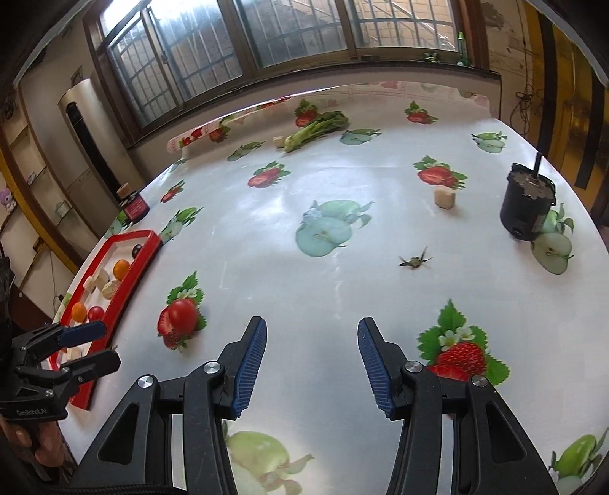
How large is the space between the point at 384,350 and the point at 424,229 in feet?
0.560

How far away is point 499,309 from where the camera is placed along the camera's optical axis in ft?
0.472

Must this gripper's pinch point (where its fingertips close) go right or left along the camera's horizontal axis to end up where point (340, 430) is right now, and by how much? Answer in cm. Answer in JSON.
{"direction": "right", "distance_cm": 1.9}

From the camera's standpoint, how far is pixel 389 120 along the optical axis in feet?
1.396

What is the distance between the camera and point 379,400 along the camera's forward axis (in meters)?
0.076

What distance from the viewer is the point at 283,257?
0.238m

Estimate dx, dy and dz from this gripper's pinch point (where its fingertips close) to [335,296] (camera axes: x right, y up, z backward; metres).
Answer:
(0.020, 0.008, -0.066)

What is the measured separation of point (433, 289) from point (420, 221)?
3.30 inches

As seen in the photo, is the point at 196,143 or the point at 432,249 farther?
the point at 196,143

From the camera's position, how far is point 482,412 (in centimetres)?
4.8

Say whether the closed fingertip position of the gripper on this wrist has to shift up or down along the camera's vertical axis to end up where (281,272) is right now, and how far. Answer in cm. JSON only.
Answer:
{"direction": "up", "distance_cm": 2.7}

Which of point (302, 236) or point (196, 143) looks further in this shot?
point (196, 143)

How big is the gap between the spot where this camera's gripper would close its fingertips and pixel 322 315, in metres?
0.058

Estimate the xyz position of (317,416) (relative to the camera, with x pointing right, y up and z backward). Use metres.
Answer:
(0.005, -0.106, -0.136)

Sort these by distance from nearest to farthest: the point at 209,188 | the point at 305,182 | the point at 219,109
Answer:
the point at 305,182, the point at 209,188, the point at 219,109

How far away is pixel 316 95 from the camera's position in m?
0.456

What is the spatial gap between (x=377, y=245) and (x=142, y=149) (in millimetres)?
2259

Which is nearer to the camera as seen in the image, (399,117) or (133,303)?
(133,303)

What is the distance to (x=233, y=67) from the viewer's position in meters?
1.104

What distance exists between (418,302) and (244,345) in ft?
0.457

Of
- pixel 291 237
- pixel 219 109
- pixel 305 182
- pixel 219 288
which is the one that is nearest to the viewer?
pixel 219 288

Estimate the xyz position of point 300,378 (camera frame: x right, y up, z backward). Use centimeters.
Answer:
(-0.7, -8.5, -15.7)

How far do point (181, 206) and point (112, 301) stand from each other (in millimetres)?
229

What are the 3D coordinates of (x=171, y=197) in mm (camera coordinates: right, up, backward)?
(-313, 147, -447)

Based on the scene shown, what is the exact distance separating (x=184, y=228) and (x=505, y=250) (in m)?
0.428

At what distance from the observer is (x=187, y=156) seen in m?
0.600

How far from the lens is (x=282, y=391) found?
153mm
